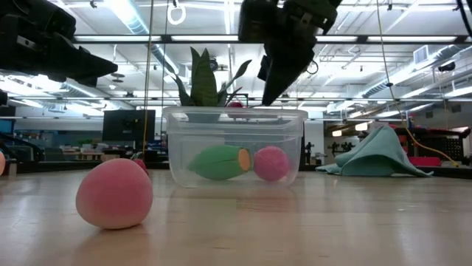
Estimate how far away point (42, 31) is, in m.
0.363
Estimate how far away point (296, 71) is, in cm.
31.0
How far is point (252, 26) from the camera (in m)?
0.330
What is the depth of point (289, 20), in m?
0.285
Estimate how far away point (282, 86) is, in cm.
31.2
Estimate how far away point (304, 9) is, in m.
0.248
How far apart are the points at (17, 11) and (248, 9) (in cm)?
36.8
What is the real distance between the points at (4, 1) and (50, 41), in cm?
11.9
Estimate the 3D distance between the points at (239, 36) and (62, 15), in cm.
28.5
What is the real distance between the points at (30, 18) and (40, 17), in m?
0.016
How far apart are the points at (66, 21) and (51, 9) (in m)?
0.033
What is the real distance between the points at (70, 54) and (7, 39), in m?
0.077
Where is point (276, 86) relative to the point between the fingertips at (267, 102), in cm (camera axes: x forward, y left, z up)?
-0.5, -1.1, 1.9
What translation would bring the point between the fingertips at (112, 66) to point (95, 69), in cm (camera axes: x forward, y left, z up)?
-1.4, 1.9, -1.0
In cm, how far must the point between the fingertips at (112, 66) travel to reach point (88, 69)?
3.4
